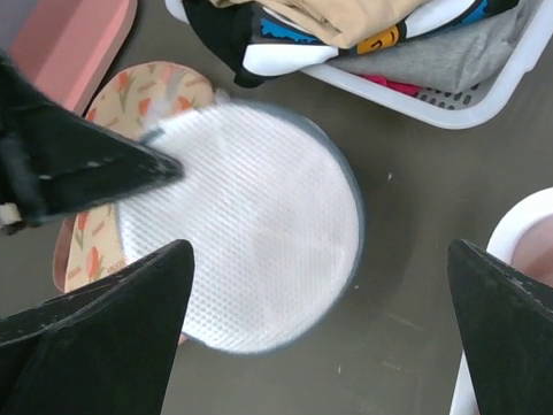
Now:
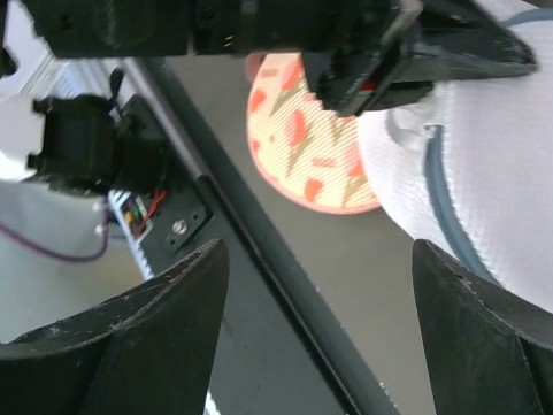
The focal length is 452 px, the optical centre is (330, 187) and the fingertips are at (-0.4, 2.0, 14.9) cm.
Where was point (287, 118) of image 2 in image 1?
[88, 256]
